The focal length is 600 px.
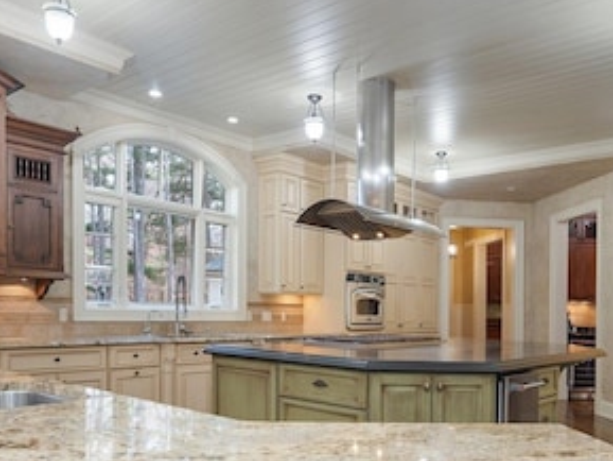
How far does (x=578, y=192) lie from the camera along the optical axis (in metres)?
7.07

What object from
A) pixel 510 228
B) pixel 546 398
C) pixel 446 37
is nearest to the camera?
pixel 546 398

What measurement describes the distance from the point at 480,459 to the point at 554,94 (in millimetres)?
4306

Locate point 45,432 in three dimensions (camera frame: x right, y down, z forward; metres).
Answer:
(-0.56, 0.44, 1.27)

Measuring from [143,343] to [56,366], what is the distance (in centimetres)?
68

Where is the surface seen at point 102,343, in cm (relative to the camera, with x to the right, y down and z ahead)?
(-144, 82, 426)

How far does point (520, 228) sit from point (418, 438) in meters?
7.22

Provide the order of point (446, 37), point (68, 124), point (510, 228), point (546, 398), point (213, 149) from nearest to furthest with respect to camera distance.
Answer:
point (546, 398), point (446, 37), point (68, 124), point (213, 149), point (510, 228)

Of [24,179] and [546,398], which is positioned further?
[24,179]

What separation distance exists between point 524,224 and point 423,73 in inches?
165

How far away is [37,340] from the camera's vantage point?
13.8 ft

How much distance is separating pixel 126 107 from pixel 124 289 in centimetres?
154

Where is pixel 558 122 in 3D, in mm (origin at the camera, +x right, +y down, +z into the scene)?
(2230, -920, 5428)

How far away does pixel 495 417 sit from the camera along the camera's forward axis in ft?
8.90

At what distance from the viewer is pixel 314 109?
5063 mm

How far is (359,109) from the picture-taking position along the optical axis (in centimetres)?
455

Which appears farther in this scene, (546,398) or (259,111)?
(259,111)

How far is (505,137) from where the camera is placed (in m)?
5.88

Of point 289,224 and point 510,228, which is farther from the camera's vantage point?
point 510,228

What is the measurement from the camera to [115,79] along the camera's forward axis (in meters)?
4.78

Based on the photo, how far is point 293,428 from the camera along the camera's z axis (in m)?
1.31

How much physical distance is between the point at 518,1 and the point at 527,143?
2.86 metres

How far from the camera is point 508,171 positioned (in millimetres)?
6543
